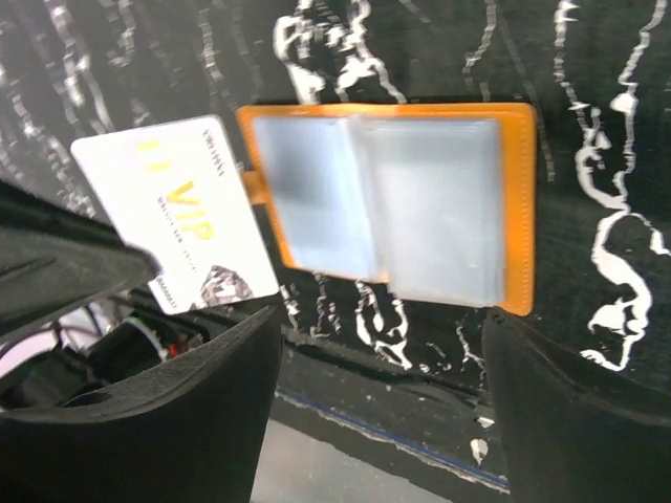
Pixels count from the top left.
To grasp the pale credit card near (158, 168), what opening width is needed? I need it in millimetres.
Approx. 52 millimetres
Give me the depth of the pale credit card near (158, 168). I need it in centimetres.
Approx. 16.4 centimetres
